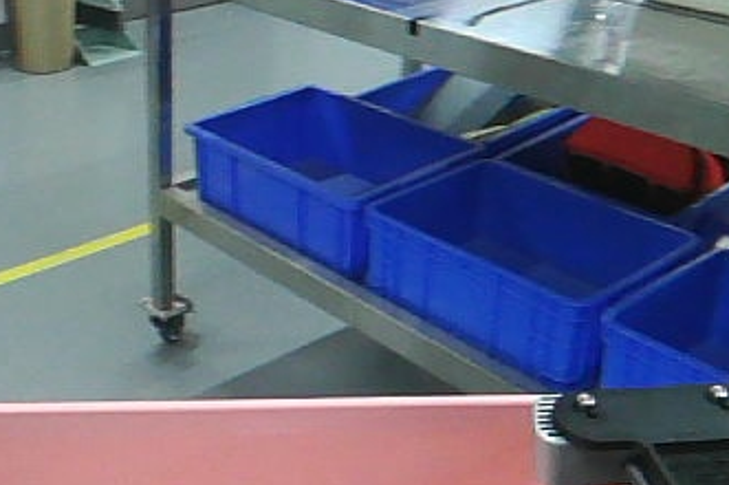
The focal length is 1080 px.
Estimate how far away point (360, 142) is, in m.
2.26
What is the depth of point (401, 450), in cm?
46.2
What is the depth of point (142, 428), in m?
0.45
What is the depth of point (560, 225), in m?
1.89
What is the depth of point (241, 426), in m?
0.45
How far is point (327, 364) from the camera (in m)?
2.43
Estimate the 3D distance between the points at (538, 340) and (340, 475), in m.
1.24
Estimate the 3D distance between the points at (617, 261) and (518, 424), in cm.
150.1
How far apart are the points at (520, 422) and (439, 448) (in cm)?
3.6
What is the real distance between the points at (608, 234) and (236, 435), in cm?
153.3
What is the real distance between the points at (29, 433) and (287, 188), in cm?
160.6
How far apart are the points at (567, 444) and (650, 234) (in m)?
1.56
